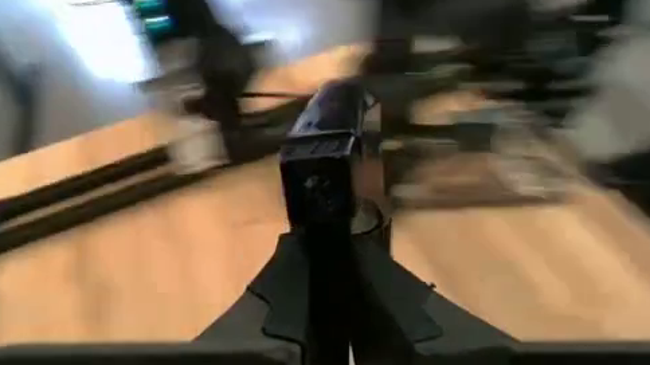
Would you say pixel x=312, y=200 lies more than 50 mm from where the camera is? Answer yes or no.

yes

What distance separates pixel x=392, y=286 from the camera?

I'd say 7.8 cm.

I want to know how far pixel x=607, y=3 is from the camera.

That's 68.6 cm.

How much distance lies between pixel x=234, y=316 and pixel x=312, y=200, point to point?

It comes to 4.1 cm.

